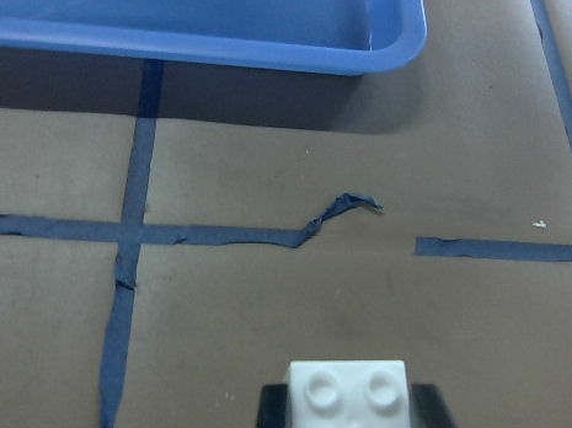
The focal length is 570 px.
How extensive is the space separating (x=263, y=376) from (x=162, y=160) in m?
0.12

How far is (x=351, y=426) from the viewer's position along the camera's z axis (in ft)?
0.47

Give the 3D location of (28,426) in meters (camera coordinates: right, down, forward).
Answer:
(-0.099, 0.082, 0.224)

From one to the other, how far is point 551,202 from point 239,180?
16.8 cm

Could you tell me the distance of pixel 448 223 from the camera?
0.941 ft

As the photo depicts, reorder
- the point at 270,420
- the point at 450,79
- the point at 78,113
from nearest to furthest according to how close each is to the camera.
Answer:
1. the point at 270,420
2. the point at 78,113
3. the point at 450,79

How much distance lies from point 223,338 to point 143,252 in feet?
0.18

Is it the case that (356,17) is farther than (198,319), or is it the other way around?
(356,17)

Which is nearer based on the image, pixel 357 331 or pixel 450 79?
pixel 357 331

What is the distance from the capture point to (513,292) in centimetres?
27.3

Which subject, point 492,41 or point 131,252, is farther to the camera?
point 492,41

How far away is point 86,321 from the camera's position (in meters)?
0.24

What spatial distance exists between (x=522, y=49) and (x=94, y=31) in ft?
0.83

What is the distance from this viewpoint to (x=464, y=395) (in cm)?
24.7

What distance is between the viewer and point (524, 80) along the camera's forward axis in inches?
13.40

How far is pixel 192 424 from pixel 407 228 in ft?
0.45

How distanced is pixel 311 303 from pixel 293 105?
0.367 ft

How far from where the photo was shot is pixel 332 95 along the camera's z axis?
316mm

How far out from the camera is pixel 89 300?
0.815 feet

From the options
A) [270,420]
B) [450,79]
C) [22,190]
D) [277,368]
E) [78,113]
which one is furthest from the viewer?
[450,79]

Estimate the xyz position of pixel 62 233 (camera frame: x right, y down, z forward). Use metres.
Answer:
(-0.101, 0.009, 0.261)

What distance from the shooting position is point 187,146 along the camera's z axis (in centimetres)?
28.9

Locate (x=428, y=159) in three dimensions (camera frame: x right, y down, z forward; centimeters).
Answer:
(7.7, -3.0, 30.4)
